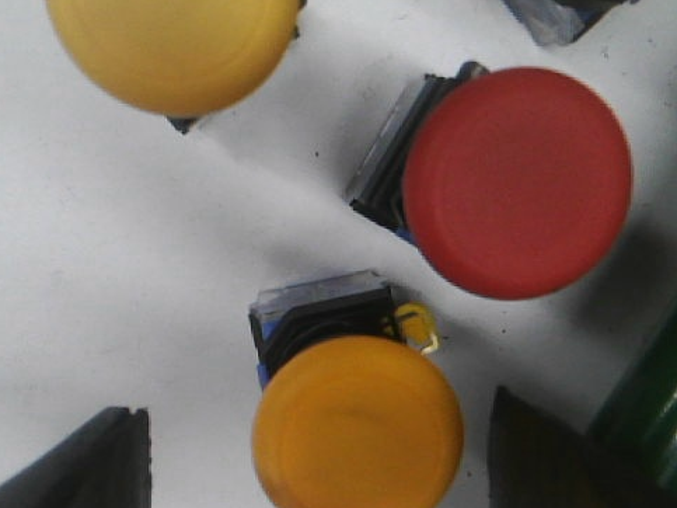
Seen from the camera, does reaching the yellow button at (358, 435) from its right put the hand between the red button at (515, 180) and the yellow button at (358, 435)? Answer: yes
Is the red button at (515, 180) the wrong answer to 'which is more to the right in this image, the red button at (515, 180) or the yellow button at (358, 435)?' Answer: no
